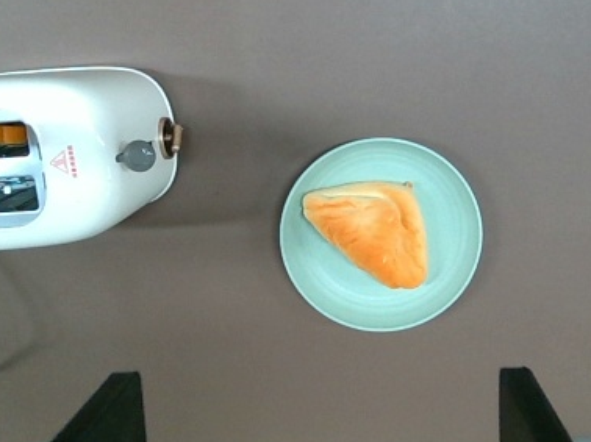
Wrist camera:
To get the pale green plate located at (324, 277) to the toaster, which way does it have to go in the frame: down or up?
up
Which horizontal direction in the frame leads the toaster to the pale green plate located at (324, 277)?
right
Would you say the pale green plate located at (324, 277) is narrower than 4 inches? Answer yes or no.
No
